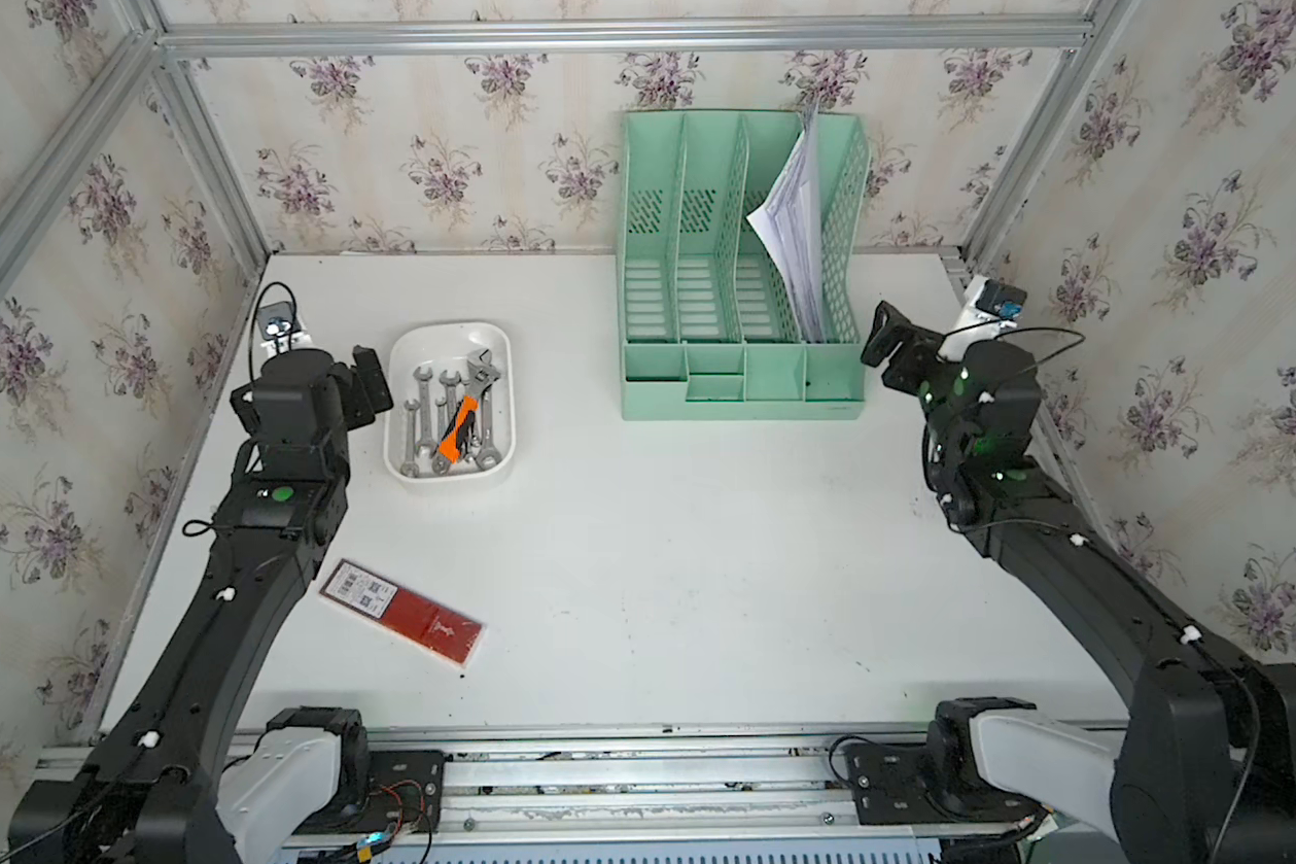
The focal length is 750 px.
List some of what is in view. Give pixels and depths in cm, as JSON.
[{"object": "white paper sheets", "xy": [786, 214], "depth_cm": 90.9}, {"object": "aluminium frame horizontal bar", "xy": [295, 29], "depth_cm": 97.4}, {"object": "red rectangular packaged box", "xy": [450, 633], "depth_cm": 83.2}]
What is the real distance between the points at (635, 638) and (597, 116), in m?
0.701
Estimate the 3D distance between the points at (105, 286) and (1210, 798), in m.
1.083
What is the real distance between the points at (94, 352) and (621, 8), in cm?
76.7
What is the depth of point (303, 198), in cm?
118.6
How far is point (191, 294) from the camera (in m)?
1.097
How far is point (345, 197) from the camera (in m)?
1.181
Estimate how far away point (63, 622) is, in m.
0.817
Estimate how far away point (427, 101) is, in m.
1.072
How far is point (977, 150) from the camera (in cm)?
113.7
